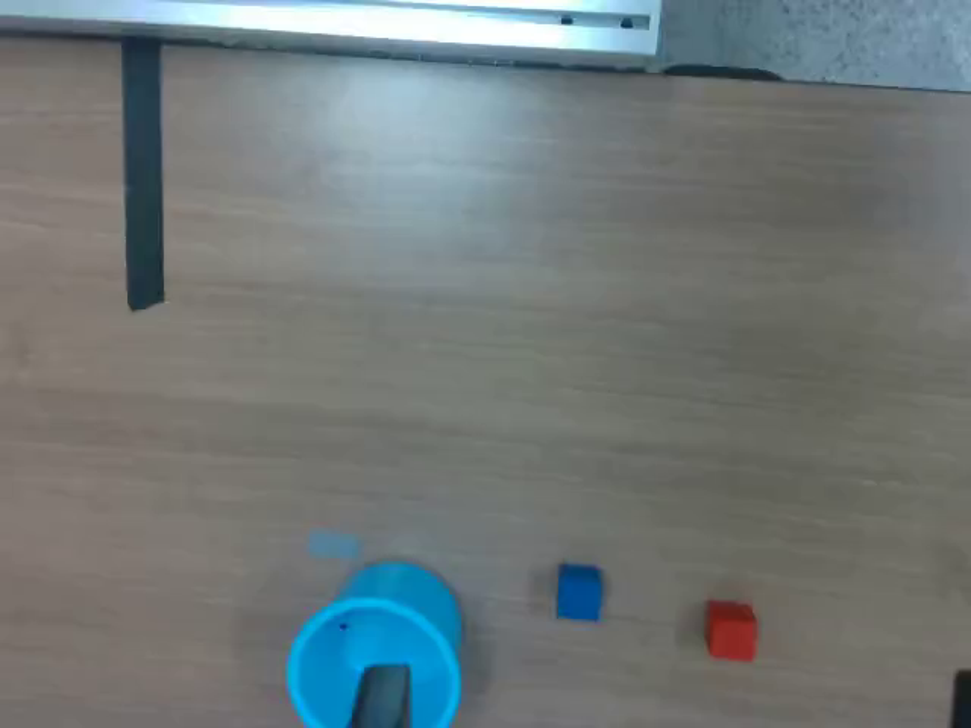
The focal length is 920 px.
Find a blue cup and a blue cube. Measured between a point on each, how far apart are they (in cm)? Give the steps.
Blue cup: at (410, 613), depth ~ 52.0 cm
Blue cube: at (581, 584), depth ~ 55.6 cm
Offset across the image ~ 10.0 cm
Depth offset = 55.6 - 52.0 = 3.6 cm
Straight-line distance = sqrt(offset across the image**2 + depth offset**2) = sqrt(10.0**2 + 3.6**2) = 10.6 cm
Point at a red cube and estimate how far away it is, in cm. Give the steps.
Pixel: (733, 625)
Edges: (729, 659), (733, 603)
Size in pixels = sqrt((733 - 729)**2 + (659 - 603)**2) = 56 px
Physical size ~ 3.3 cm
Depth = focal length * physical size / size in pixels = 920 * 3.3 / 56 = 54.2 cm
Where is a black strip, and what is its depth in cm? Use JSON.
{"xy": [140, 52], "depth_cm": 54.3}
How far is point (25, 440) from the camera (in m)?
0.599
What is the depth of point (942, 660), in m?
0.571
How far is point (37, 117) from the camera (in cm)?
55.6
